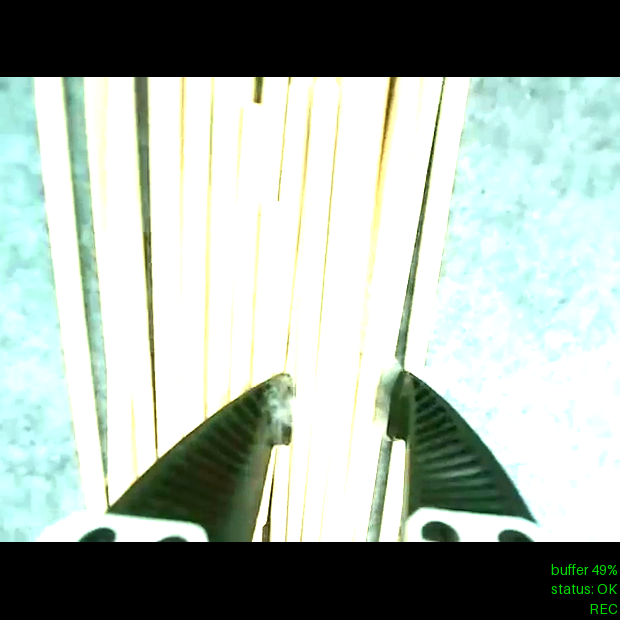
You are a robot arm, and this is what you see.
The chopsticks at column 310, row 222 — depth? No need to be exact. Roughly 12 cm from the viewpoint.
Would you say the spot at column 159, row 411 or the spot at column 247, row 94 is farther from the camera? The spot at column 159, row 411 sits farther back.
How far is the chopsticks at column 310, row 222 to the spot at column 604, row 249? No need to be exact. Roughly 9 cm.
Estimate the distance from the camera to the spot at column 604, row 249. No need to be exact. I'd say 13 cm.
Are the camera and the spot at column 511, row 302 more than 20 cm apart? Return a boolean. False
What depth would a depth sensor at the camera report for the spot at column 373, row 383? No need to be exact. The spot at column 373, row 383 sits about 14 cm away.
